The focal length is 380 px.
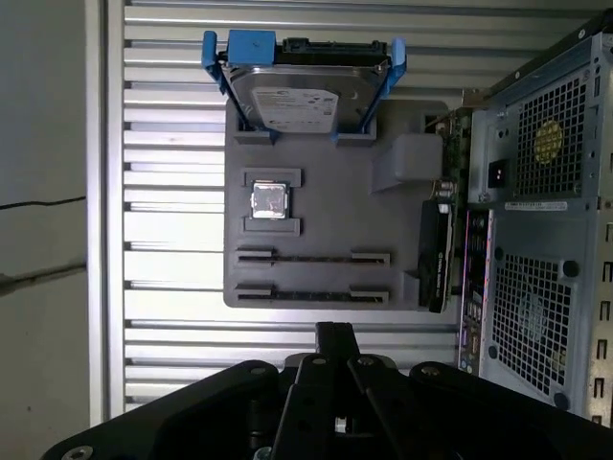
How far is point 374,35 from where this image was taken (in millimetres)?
367

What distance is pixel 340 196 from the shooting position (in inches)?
14.43

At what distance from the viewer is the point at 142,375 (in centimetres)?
38.2

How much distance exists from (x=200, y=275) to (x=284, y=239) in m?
0.093

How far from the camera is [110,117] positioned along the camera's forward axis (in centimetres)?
36.8

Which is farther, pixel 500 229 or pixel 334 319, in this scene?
pixel 334 319

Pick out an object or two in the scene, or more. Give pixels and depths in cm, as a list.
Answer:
- gray holder (334, 216): 36.7 cm
- small square silver chip (270, 201): 35.5 cm
- black card (433, 254): 30.5 cm

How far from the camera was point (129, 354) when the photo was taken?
0.381 m

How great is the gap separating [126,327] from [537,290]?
366 millimetres

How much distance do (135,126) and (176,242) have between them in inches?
4.78

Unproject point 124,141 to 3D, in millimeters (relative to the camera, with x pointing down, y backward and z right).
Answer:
(-91, -370, -179)

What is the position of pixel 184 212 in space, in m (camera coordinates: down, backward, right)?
(-0.022, -0.373, -0.121)

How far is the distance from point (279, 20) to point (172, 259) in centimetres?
25.6

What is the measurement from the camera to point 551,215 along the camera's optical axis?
0.803 ft

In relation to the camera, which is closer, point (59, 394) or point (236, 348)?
point (236, 348)

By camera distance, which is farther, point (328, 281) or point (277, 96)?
point (328, 281)

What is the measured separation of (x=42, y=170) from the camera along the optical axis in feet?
3.882

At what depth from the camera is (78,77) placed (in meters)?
1.168
